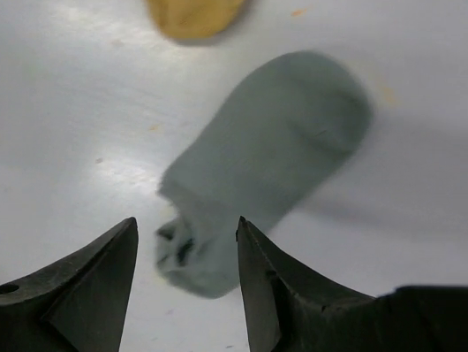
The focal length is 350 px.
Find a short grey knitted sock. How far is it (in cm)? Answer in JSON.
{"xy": [292, 122], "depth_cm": 19.9}
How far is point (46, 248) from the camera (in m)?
0.257
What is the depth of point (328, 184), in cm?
21.8
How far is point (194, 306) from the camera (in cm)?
25.4
